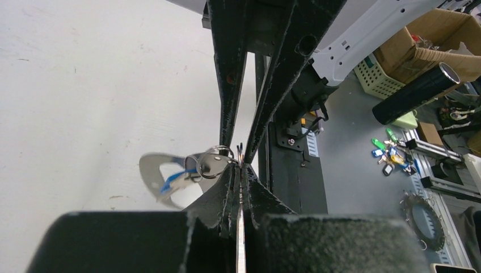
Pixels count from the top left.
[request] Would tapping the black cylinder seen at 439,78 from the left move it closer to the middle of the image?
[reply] no
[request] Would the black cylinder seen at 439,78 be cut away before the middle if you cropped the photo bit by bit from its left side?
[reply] no
